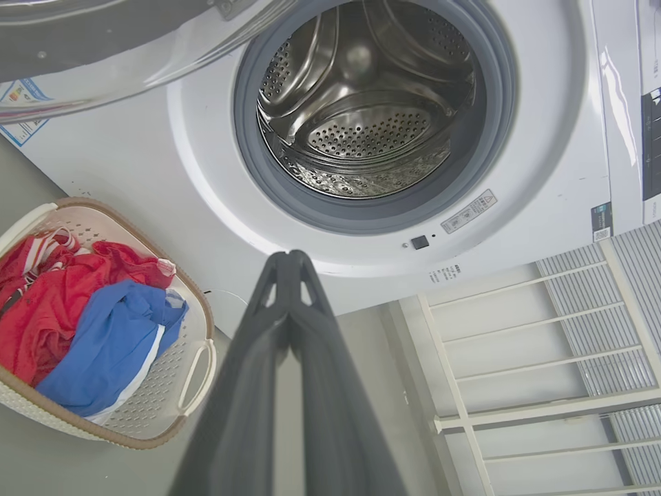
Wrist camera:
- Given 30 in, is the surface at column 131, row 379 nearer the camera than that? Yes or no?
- yes
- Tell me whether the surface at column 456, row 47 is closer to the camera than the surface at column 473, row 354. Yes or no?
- yes
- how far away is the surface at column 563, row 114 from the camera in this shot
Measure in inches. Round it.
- around 16 in
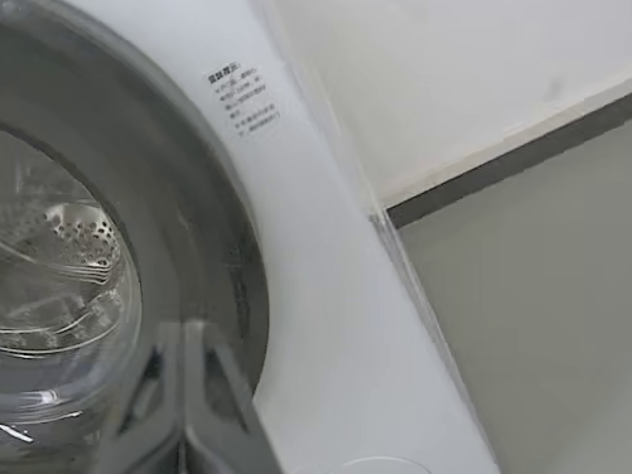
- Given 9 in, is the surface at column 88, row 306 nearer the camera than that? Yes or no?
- no
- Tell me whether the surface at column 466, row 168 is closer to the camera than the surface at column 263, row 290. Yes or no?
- no
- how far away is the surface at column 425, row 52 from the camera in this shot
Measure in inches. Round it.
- around 41 in
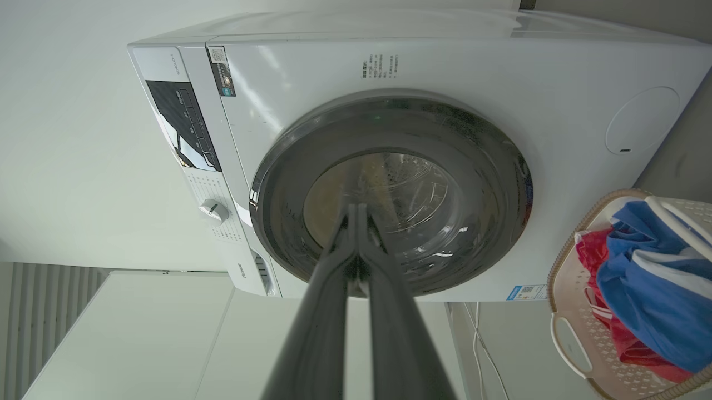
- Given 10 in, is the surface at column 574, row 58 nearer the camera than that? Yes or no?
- no
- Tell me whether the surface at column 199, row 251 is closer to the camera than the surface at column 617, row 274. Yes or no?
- no
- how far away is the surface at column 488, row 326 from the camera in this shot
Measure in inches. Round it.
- around 45 in
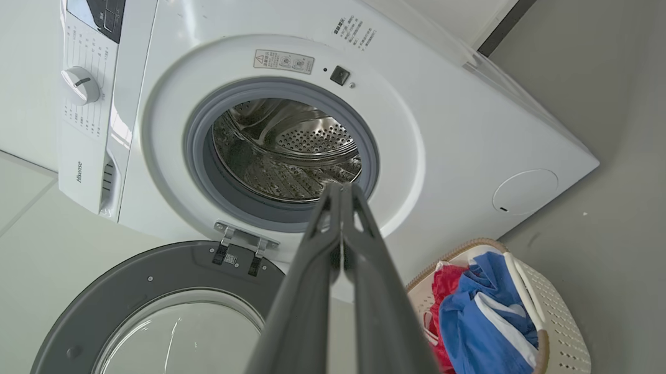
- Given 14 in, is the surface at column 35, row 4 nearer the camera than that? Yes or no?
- no
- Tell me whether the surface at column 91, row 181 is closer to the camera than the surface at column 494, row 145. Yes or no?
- no
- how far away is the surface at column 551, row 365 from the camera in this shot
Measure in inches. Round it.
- around 15 in
